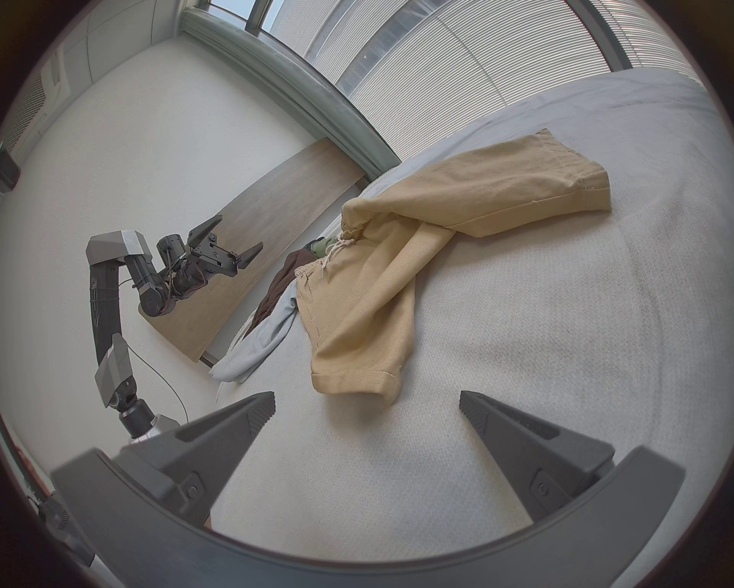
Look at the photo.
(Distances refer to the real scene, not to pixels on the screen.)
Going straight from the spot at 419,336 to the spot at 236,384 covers 46.5 cm.
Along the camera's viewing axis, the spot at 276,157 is 101.7 cm out.
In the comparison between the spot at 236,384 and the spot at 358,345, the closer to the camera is the spot at 358,345.
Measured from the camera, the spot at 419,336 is 13.9 cm away.
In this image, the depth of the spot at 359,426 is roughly 12.1 cm.
